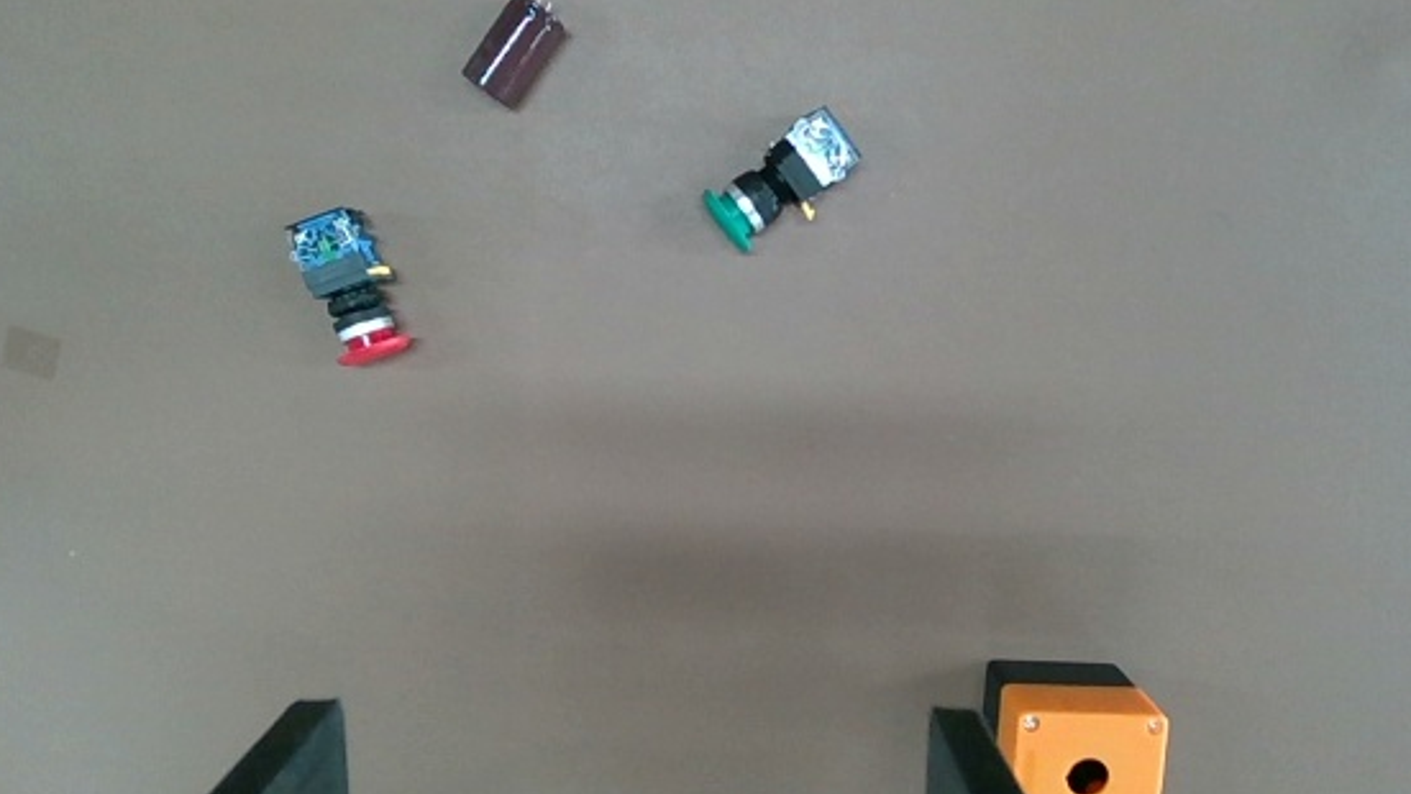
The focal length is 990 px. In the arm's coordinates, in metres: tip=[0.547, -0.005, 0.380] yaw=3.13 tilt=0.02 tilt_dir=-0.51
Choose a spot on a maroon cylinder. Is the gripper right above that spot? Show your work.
Maroon cylinder: pixel (526, 37)
Going straight down, the gripper lands at: (697, 402)
Gap right in the image ≈ -0.083 m
Gap up in the image ≈ 0.190 m
Image right, in the arm's axes = (cos(yaw), sin(yaw)) = (cos(3.13), sin(3.13)) = (-1.000, 0.012)
Image up, in the arm's axes = (-sin(yaw), cos(yaw)) = (-0.012, -1.000)
Move = gap right × image right + gap up × image up = -0.083 × (-1.000, 0.012) + 0.190 × (-0.012, -1.000) = (0.081, -0.191) m
Target = tip + move = (0.547, -0.005) + (0.081, -0.191) = (0.628, -0.196) m
Distance to move = √(0.081² + (-0.191)²) = 0.207 m
Lined up (within 0.02 m)? 0.207 ≥ 0.02, so no
